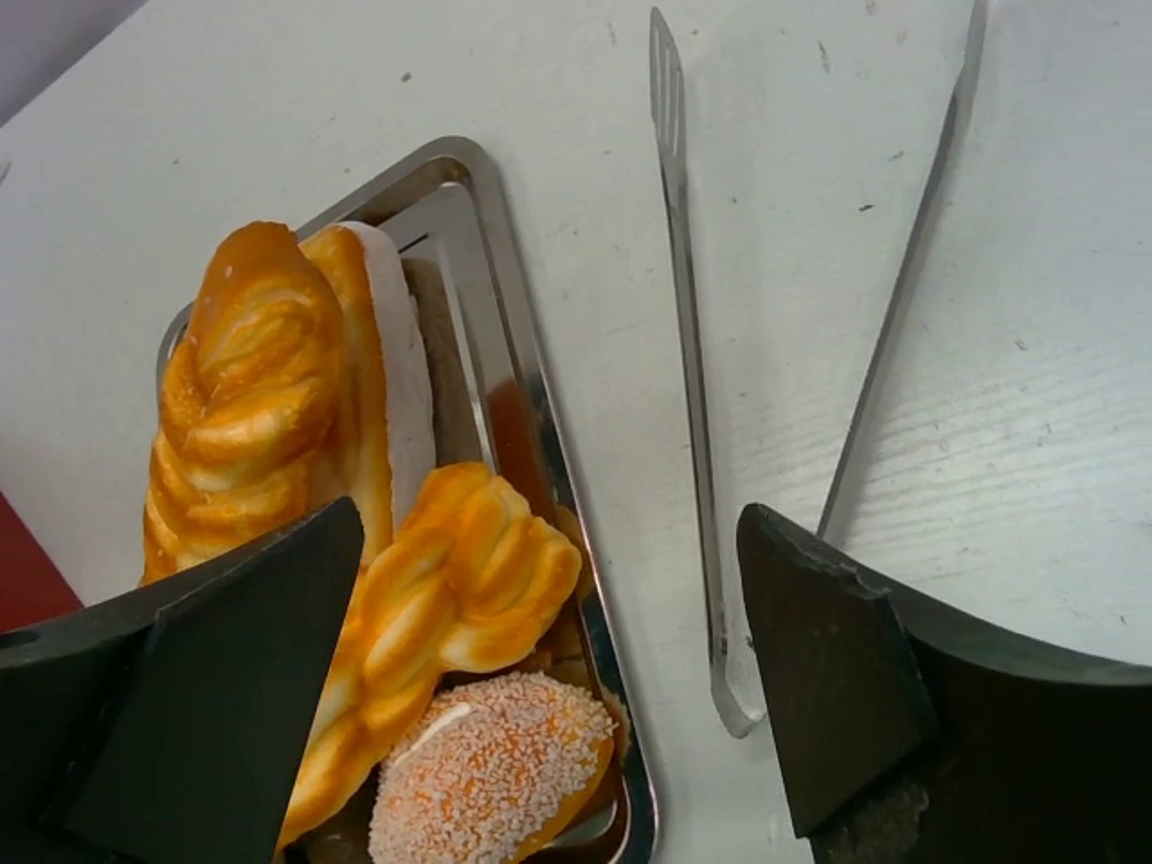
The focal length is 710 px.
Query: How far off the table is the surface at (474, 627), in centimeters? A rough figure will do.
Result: Its height is 4cm.
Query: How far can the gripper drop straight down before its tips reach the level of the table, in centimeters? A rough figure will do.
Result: I'd estimate 13cm.
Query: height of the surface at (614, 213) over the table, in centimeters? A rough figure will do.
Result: Its height is 0cm.
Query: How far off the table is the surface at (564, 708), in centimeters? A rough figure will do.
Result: Its height is 3cm.
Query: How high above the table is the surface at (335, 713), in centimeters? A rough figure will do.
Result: Its height is 6cm.
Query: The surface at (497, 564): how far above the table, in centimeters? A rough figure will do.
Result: Its height is 4cm.
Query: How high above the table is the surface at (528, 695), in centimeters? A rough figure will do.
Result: It's 3cm up.
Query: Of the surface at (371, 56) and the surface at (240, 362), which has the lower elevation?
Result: The surface at (371, 56) is lower.
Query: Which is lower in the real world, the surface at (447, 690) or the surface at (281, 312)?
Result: The surface at (447, 690) is lower.
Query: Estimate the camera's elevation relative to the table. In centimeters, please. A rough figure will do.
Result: The camera is at 26cm.
